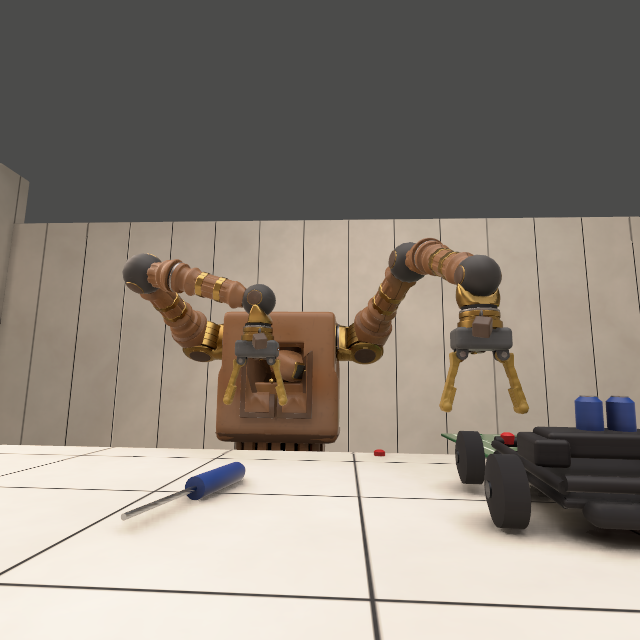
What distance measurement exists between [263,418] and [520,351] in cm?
159.6

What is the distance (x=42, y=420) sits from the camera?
2272 millimetres

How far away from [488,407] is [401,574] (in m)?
2.04

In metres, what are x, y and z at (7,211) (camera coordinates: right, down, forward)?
(-1.789, -0.621, 2.422)

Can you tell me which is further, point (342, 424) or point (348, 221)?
point (348, 221)

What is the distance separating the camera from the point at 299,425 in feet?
3.65

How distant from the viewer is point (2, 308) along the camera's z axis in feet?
7.84

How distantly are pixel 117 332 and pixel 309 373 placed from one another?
162.3 cm

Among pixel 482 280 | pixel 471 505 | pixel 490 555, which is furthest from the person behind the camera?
pixel 482 280

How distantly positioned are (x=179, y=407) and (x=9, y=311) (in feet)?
3.73

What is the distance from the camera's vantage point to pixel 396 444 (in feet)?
7.04

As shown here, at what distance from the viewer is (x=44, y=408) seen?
2282 millimetres

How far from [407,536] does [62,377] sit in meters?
2.44

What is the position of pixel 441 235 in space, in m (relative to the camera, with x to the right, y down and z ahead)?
(0.663, -0.461, 2.308)

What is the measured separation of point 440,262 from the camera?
777 millimetres

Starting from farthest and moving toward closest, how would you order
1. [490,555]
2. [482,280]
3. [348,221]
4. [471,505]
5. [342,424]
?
[348,221], [342,424], [482,280], [471,505], [490,555]

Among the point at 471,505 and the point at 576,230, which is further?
the point at 576,230

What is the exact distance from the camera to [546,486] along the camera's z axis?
410 millimetres

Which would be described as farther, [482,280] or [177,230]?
[177,230]

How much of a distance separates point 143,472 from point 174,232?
1.99 metres

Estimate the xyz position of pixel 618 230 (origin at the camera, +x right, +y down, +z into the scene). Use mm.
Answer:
(1592, -477, 2255)

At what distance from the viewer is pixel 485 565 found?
0.31 metres

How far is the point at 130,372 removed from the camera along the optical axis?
2.29m
